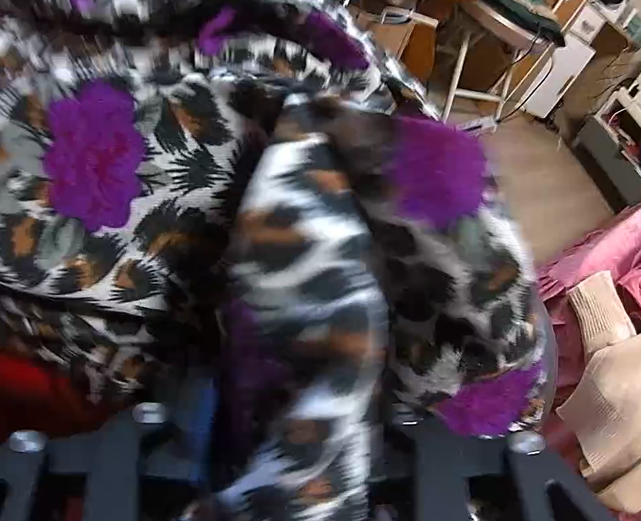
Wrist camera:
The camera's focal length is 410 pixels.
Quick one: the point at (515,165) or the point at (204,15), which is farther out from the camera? Probably the point at (515,165).
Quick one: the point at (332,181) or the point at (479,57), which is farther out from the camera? Probably the point at (479,57).
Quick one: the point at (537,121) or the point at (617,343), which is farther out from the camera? Probably the point at (537,121).
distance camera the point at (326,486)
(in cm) The point at (326,486) sits about 6.5 cm away.
